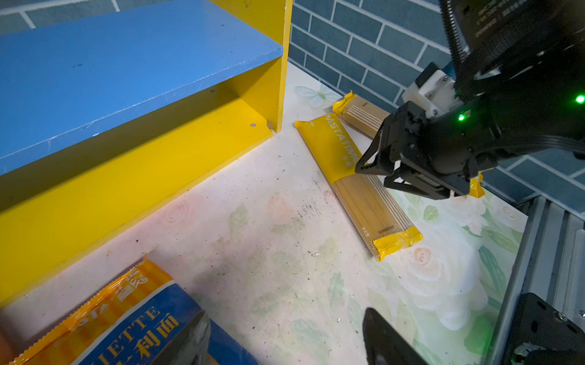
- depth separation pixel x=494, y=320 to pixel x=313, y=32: 10 inches
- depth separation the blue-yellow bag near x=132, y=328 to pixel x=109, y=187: 5 inches
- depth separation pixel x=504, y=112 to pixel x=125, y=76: 3 inches
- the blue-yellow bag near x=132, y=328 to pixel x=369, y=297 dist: 10 inches
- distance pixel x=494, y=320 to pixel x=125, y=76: 21 inches
